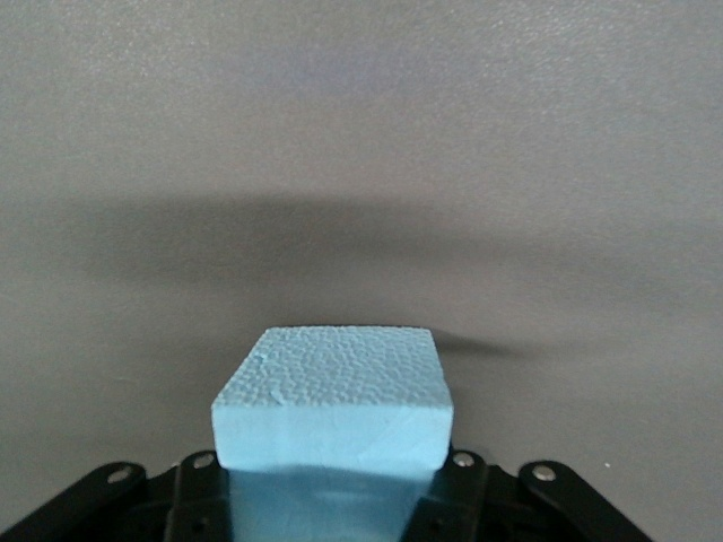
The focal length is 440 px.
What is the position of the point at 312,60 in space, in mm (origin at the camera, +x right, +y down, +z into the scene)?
(-16, -66, 134)

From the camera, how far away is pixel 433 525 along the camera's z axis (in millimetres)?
86

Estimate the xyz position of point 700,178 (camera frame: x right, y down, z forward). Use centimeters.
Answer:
(10.5, -2.9, 13.5)

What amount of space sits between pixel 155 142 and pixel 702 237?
7.18 inches

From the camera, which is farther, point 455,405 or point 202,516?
point 455,405

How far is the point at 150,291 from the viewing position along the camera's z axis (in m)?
0.162

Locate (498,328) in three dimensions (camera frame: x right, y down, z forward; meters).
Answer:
(0.048, 0.020, 0.155)

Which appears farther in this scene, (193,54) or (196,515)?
(193,54)

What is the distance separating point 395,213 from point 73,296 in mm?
126

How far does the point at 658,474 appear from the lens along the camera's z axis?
0.167 metres

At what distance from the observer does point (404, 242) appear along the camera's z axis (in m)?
0.149

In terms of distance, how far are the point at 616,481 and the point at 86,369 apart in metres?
0.215

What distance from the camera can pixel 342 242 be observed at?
0.150 metres

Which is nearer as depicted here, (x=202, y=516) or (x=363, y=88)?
(x=202, y=516)

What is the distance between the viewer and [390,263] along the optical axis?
0.496ft

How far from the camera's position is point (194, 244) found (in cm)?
15.5

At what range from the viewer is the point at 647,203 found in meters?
0.139

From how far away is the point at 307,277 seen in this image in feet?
0.509

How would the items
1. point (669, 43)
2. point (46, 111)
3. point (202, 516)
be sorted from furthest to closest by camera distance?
point (46, 111)
point (669, 43)
point (202, 516)

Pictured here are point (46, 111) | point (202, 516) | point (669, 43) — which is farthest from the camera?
point (46, 111)

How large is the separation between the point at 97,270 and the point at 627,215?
0.186 metres

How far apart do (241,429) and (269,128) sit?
9.2 cm

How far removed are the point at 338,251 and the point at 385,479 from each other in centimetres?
7.5
